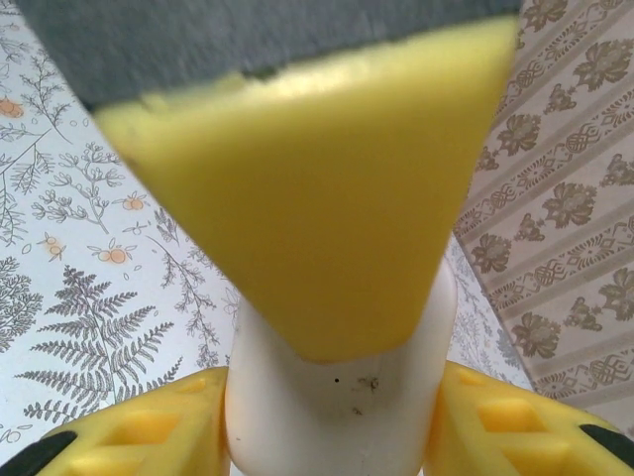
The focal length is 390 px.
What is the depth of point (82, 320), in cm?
27.7
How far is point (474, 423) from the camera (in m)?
0.064
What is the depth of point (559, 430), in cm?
6.2
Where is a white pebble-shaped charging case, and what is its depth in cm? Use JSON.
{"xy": [336, 408], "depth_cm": 6.9}
